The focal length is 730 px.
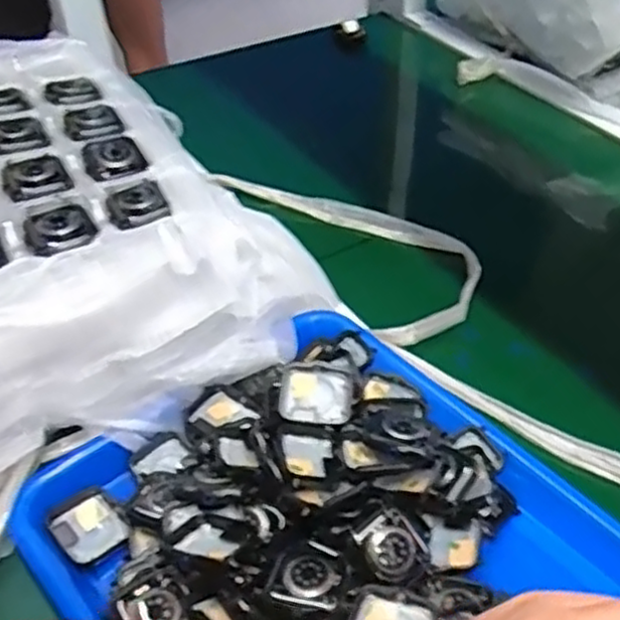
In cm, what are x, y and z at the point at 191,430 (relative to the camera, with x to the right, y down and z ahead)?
(-7.5, 7.8, 48.5)

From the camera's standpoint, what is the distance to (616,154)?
85.8 cm

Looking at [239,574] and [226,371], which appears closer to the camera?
[239,574]

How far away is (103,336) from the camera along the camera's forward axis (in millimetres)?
437

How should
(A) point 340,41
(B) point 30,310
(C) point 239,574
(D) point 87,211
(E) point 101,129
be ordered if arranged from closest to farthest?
(C) point 239,574 < (B) point 30,310 < (D) point 87,211 < (E) point 101,129 < (A) point 340,41

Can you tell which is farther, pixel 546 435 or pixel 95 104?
pixel 95 104

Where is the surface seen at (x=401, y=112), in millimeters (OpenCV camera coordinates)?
(136, -292, 1065)

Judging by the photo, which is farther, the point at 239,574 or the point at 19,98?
the point at 19,98

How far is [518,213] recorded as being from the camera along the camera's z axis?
3.511 feet

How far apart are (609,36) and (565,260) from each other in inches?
14.72

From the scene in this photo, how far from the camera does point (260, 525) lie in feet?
1.374

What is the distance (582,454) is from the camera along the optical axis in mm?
468

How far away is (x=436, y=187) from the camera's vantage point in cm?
111.3

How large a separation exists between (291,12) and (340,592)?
4.937ft

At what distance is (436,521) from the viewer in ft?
1.367

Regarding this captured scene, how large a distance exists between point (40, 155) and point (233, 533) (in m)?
0.277

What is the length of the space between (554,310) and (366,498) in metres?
0.760

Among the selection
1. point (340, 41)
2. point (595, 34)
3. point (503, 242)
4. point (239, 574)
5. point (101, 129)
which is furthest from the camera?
point (503, 242)

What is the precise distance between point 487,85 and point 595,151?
0.157 m

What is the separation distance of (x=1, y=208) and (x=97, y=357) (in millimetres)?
109

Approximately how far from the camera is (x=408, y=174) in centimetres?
112.5

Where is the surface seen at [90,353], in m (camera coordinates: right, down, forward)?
(-0.125, 0.025, 0.438)

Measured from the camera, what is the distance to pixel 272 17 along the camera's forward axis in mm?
1638
